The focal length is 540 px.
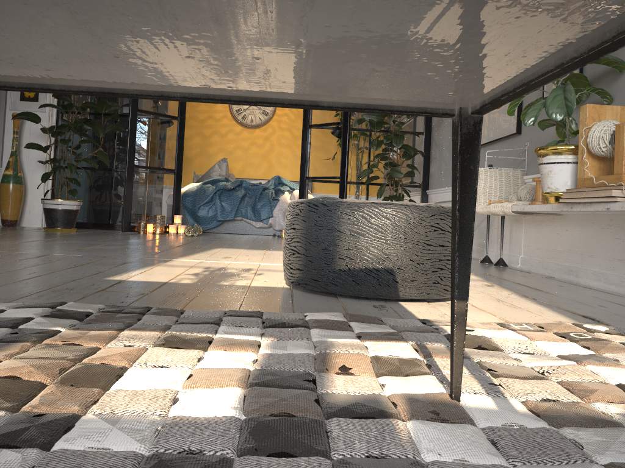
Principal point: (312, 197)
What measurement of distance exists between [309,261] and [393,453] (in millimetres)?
1286

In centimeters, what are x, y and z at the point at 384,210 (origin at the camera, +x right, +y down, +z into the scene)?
(24, 4, 181)

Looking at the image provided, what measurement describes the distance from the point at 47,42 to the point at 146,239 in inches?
156

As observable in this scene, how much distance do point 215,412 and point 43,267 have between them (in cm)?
186

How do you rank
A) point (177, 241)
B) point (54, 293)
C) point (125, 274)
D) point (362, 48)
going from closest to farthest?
point (362, 48) → point (54, 293) → point (125, 274) → point (177, 241)

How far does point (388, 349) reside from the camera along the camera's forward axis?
3.55 ft

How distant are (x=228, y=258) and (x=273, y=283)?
1006 mm

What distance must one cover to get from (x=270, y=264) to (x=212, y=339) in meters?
1.83

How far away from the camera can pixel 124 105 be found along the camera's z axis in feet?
18.8

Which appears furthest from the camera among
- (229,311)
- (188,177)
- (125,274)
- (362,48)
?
(188,177)

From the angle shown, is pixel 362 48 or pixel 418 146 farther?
pixel 418 146

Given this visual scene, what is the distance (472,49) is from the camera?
52cm

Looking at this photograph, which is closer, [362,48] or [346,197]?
[362,48]

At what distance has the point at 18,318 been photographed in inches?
46.7

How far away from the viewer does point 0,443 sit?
59 centimetres

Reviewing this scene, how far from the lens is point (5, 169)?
525 cm

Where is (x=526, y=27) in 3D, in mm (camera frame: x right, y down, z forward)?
(182, -144, 460)

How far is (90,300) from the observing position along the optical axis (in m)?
1.58

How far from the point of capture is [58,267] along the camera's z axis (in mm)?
2302

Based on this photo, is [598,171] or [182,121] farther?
[182,121]

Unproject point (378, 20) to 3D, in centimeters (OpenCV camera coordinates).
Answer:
(6, -15, 46)

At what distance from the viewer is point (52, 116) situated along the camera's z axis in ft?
18.4

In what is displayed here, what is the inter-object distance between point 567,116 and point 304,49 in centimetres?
245
